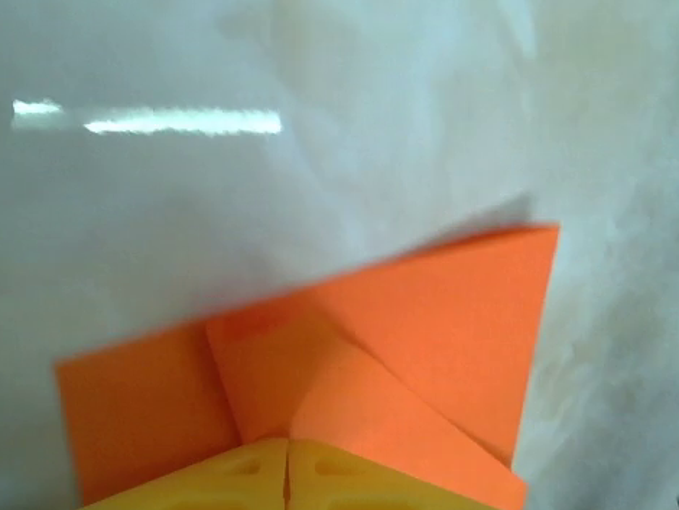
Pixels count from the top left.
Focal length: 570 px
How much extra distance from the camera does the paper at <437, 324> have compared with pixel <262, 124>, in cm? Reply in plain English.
The difference in camera distance, the paper at <437, 324> minus pixel <262, 124>, is 3.1 cm.
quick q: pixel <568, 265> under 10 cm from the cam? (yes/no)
No.
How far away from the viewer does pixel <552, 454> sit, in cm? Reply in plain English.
The estimated depth of pixel <552, 454> from the camera is 16.3 cm.
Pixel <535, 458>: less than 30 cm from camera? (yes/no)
Yes.
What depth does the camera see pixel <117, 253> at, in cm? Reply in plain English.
From the lens, pixel <117, 253> is about 6.7 cm away.
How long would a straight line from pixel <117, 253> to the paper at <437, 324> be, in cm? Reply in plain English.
The vector from pixel <117, 253> to the paper at <437, 324> has a length of 6.0 cm.
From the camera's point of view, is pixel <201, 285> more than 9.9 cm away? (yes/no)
No.
